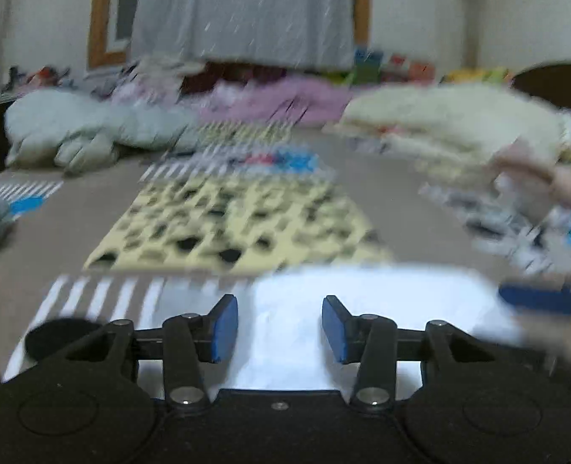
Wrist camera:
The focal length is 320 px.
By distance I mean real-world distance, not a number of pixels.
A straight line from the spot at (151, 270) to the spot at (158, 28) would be 151.5 cm long.
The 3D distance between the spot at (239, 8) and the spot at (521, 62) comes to 149.4 cm.
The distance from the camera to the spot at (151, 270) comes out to 26.3 cm.
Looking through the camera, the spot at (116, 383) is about 5.7 cm away.
